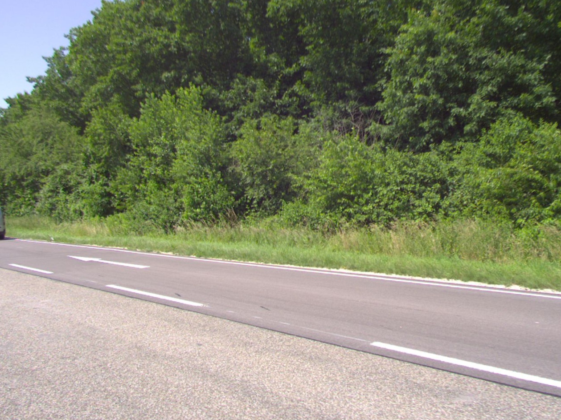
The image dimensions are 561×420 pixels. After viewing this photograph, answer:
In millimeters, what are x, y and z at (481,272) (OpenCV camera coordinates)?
(4045, 1218, 8916)

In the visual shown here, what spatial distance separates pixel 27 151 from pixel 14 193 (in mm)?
4889

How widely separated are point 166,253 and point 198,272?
574 cm

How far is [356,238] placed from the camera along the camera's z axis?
13.4 meters

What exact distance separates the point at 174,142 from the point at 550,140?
56.7ft

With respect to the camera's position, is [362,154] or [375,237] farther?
[362,154]

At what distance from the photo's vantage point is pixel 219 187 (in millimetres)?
20139

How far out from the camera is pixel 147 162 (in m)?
23.8

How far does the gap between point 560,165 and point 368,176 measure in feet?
19.4

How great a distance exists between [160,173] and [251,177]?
4.93 m

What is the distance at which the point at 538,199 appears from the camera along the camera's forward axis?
1215 centimetres

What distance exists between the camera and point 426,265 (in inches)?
373

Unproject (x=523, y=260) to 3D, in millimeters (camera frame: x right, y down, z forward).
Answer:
(5694, 1157, 10346)

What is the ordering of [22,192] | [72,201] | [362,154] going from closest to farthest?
[362,154] < [72,201] < [22,192]

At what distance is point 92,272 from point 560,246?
10967mm

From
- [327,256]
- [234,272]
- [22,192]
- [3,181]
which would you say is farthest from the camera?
[3,181]

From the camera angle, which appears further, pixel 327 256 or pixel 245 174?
pixel 245 174

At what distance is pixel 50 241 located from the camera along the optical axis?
78.9 ft

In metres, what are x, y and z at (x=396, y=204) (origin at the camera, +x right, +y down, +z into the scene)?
(3.77, -0.18, 14.34)

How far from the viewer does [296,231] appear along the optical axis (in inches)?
667

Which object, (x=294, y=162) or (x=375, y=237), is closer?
(x=375, y=237)

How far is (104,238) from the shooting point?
77.6 feet

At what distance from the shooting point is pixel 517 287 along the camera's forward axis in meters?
7.92
